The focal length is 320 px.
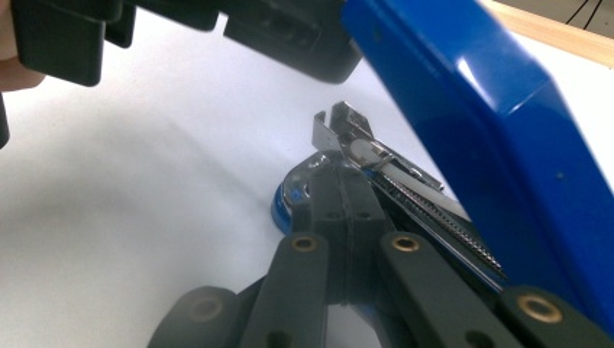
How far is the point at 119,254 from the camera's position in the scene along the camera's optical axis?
0.401 ft

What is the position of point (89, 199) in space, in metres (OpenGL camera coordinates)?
(-0.096, -0.011, -0.139)

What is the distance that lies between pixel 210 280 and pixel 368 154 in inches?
2.87

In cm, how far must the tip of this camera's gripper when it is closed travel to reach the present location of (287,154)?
5.0

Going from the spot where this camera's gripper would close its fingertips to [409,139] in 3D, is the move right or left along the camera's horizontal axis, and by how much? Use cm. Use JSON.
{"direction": "right", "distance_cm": 4.4}

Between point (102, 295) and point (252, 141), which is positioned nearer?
point (102, 295)

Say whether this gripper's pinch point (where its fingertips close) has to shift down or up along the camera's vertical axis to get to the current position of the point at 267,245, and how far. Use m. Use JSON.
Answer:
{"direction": "down", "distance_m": 0.020}

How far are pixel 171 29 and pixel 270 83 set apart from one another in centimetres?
10.5

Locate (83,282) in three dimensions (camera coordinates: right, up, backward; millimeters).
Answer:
(-82, -40, -115)

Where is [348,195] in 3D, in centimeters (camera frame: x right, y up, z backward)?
(1.0, -0.5, -7.5)

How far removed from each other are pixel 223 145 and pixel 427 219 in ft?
0.353

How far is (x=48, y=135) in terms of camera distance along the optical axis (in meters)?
0.164

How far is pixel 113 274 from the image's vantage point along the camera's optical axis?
0.117m

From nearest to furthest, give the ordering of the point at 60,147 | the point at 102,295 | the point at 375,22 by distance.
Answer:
the point at 375,22
the point at 102,295
the point at 60,147

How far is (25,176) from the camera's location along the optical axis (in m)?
0.147

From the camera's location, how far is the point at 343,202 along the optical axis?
0.237 feet

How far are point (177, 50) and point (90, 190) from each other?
4.77 inches

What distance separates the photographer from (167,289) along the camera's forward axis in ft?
0.372

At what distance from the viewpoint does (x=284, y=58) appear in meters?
0.087

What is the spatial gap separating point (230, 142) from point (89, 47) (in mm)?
91

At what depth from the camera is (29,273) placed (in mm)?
118

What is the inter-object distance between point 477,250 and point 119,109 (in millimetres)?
188

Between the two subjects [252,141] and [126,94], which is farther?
[126,94]

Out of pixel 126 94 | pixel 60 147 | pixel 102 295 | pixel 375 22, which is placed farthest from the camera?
pixel 126 94

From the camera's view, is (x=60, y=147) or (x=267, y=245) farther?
(x=60, y=147)

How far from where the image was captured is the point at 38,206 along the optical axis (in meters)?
0.136

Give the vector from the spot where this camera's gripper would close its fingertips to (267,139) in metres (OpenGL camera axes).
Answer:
(-0.029, 0.026, -0.049)
